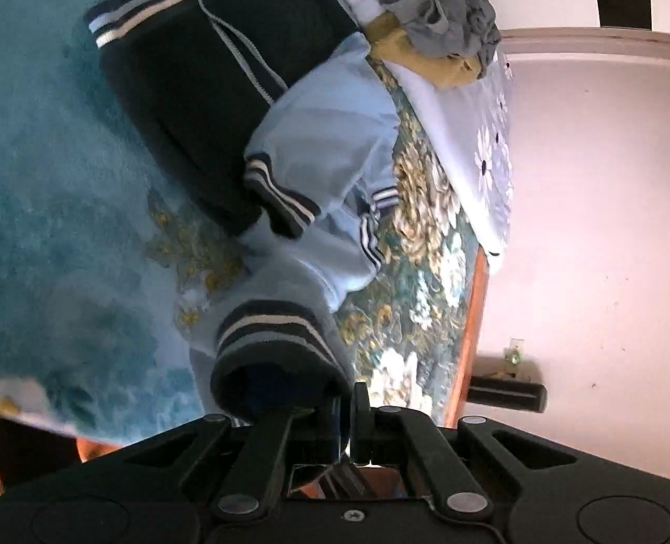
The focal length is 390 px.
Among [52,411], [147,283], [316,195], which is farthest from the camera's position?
[316,195]

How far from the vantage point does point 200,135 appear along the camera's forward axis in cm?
32.0

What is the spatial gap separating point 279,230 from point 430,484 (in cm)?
33.4

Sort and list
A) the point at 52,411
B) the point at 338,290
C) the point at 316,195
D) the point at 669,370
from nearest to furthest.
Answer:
1. the point at 52,411
2. the point at 316,195
3. the point at 338,290
4. the point at 669,370

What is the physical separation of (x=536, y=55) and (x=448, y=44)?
3083mm

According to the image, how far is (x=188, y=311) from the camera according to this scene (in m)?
0.350

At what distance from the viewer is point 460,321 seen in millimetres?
1067

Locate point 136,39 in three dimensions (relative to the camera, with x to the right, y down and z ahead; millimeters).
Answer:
(-162, -190, 248)

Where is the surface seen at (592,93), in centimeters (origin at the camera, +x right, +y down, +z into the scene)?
(196.6, -143.5, 234.8)

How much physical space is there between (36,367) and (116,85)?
22.3 cm

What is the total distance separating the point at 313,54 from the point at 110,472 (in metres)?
0.490

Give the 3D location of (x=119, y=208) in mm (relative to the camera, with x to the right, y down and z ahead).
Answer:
(-178, -55, 288)

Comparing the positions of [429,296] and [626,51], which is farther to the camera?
[626,51]

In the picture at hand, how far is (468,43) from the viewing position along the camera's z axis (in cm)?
57.9

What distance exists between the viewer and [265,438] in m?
0.084

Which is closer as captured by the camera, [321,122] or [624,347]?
[321,122]

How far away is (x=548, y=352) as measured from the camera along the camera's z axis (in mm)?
2013

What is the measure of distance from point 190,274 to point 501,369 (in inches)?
85.55

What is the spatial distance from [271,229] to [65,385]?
23.4 centimetres

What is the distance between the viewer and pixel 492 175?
111.4cm

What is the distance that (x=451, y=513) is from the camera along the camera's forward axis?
0.054 m

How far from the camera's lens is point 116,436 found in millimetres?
280

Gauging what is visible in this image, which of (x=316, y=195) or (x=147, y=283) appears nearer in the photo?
(x=147, y=283)
